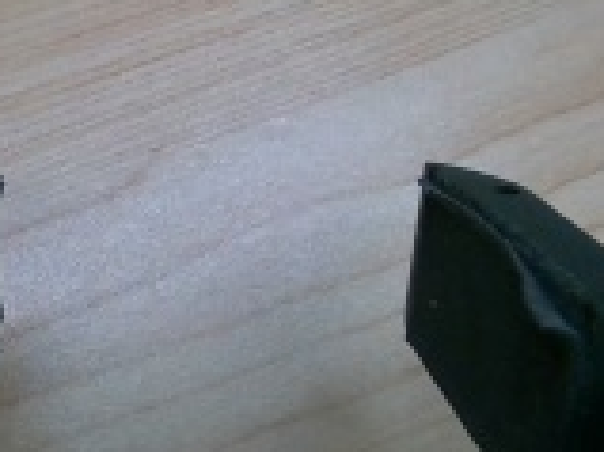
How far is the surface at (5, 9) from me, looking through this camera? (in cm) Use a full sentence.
The surface at (5, 9) appears at a camera distance of 13.6 cm.

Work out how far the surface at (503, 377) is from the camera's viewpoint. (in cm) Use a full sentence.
The surface at (503, 377) sits 8.6 cm from the camera.

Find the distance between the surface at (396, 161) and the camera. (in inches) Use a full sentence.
From where the picture was taken, the surface at (396, 161) is about 5.6 in away.

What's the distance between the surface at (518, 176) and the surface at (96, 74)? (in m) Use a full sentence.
Measured in 3D, the distance from the surface at (518, 176) to the surface at (96, 74) is 0.072 m.

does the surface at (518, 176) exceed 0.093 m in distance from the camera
Yep

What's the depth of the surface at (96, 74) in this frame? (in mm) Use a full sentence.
The range from the camera to the surface at (96, 74) is 135 mm.

